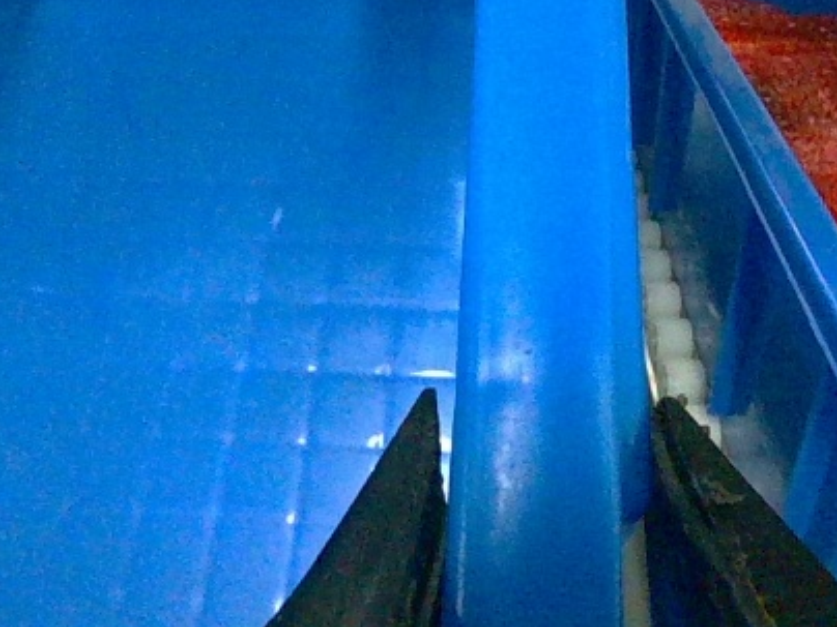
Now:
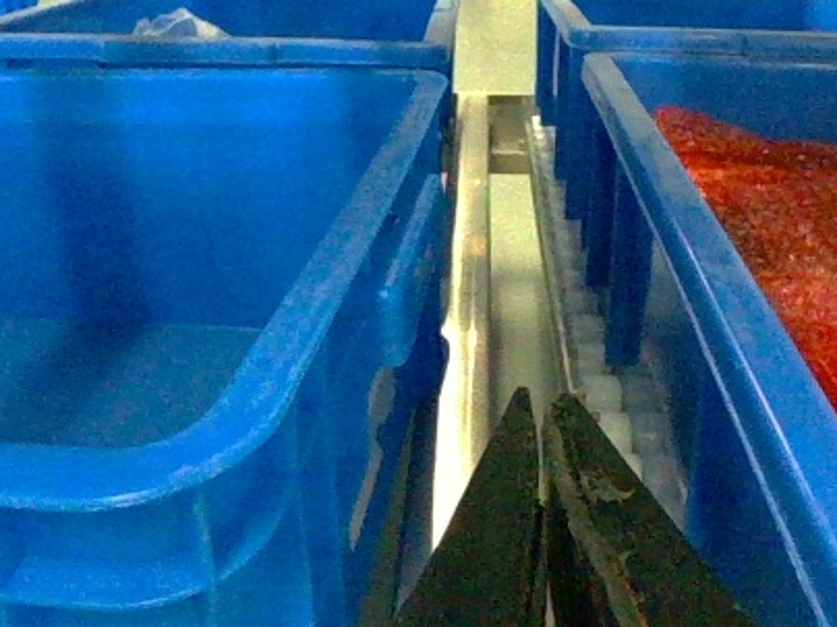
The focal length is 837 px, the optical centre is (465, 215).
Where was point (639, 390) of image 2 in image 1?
[676, 231]
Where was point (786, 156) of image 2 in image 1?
[809, 29]
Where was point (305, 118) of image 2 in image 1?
hidden
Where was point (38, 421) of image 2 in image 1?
hidden
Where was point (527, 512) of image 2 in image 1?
on the gripper
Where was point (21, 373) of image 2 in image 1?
hidden
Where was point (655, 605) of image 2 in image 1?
on the gripper
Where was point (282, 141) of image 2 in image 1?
hidden
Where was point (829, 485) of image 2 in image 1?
out of view
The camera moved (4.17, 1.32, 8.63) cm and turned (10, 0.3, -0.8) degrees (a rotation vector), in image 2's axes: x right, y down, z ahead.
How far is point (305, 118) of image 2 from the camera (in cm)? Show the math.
In image 1: hidden, so can't triangulate
Estimated depth ≈ 44.8 cm
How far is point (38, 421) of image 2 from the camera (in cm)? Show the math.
In image 1: hidden, so can't triangulate
Estimated depth ≈ 43.8 cm
